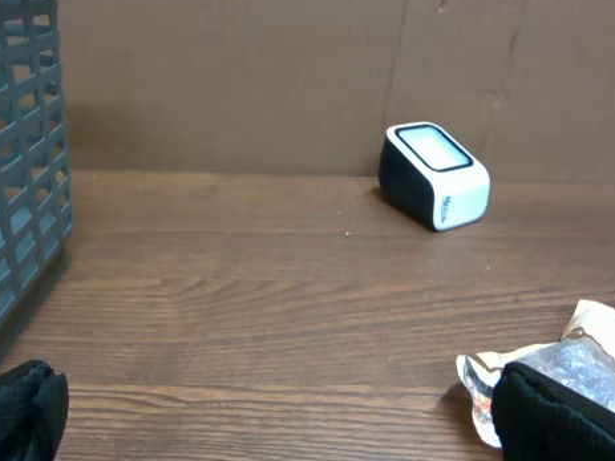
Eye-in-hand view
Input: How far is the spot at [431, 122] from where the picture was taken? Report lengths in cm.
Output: 60.4
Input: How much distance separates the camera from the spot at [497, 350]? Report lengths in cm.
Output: 34.6
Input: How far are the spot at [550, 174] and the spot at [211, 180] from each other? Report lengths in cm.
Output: 48.4
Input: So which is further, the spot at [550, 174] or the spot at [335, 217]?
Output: spot at [550, 174]
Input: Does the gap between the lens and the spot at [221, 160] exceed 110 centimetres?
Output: Nope
